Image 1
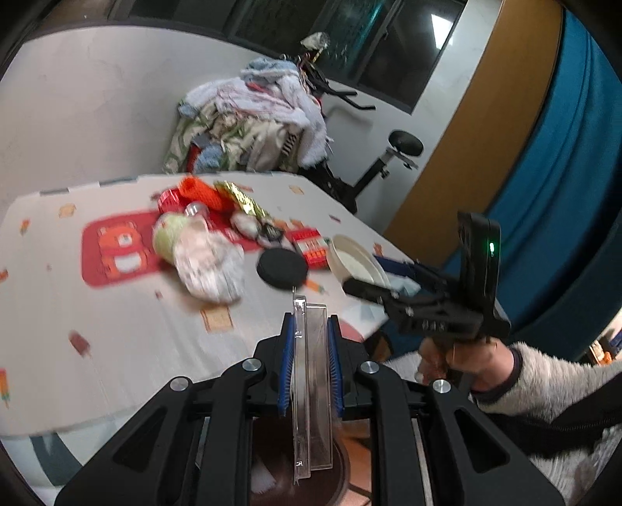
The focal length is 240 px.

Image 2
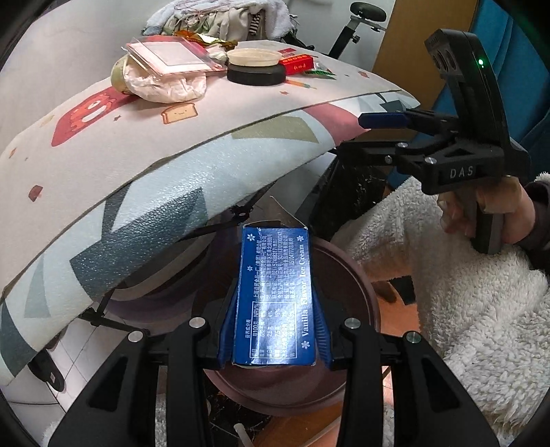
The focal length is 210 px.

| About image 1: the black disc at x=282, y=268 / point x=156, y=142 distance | 113.7 centimeters |
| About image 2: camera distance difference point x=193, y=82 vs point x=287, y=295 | 10.3 centimeters |
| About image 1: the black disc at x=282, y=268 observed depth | 40.3 centimeters |
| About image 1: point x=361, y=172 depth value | 150.1 centimeters |
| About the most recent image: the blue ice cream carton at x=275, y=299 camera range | 10.3 centimeters |
